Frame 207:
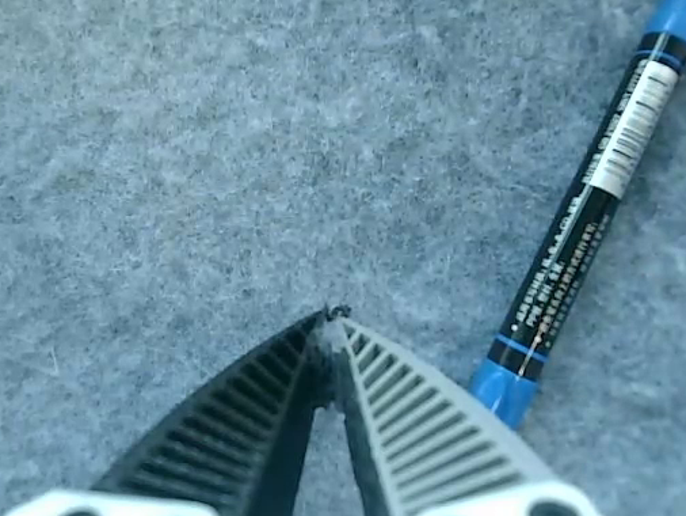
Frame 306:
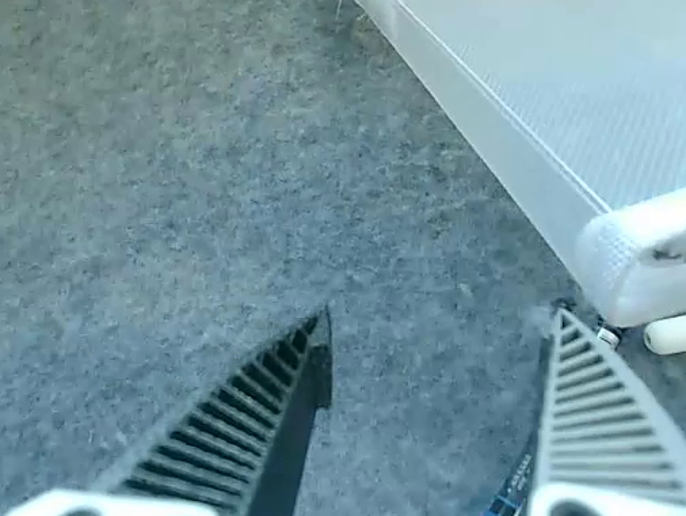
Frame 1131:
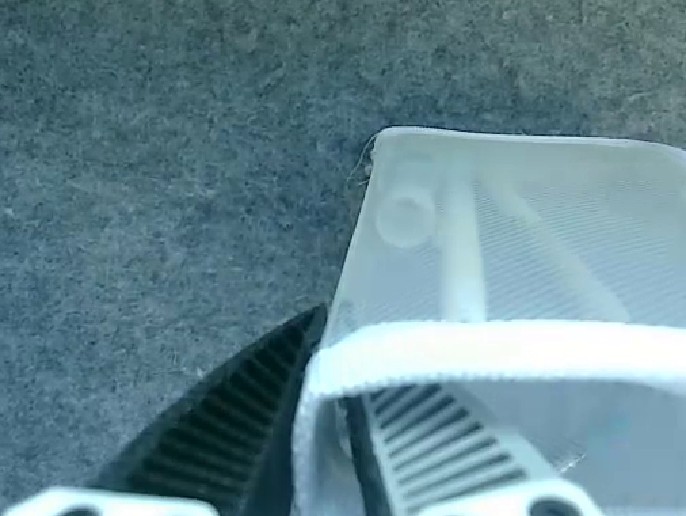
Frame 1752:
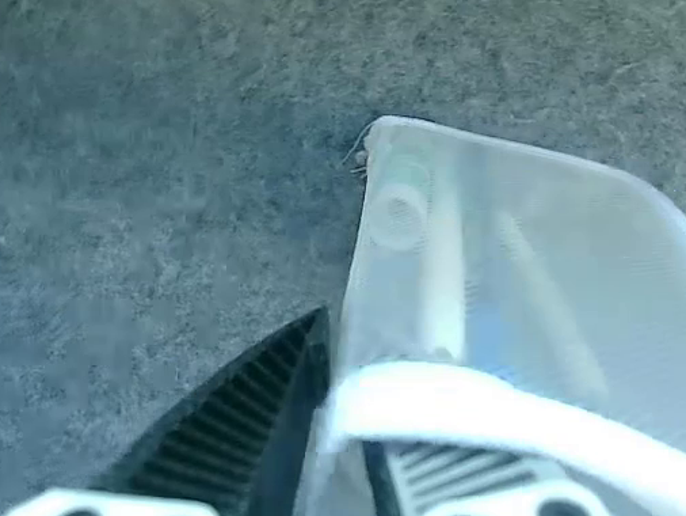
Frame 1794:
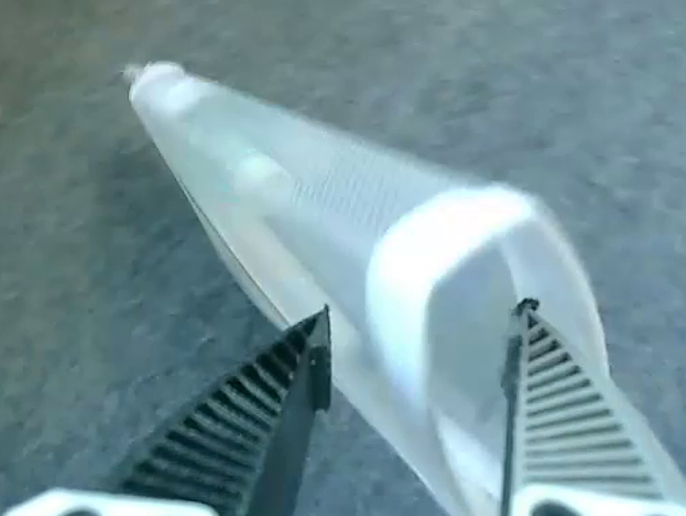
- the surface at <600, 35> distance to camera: 31.6 centimetres
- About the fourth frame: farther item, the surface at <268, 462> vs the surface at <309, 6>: the surface at <309, 6>
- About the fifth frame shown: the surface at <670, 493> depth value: 7.8 centimetres
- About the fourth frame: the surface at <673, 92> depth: 24.2 centimetres
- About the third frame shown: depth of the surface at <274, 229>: 26.8 centimetres
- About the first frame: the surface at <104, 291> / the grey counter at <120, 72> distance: 5.6 centimetres
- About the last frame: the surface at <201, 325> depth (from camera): 32.0 centimetres
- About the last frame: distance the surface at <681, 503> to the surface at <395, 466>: 22.9 centimetres
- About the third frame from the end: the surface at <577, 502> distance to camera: 7.4 centimetres
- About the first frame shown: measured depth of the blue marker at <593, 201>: 13.0 centimetres
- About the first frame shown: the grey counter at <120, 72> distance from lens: 15.9 centimetres
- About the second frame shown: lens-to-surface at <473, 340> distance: 22.2 centimetres
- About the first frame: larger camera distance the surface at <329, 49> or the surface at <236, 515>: the surface at <329, 49>
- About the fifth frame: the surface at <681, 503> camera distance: 7.6 centimetres
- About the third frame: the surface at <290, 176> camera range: 26.7 centimetres
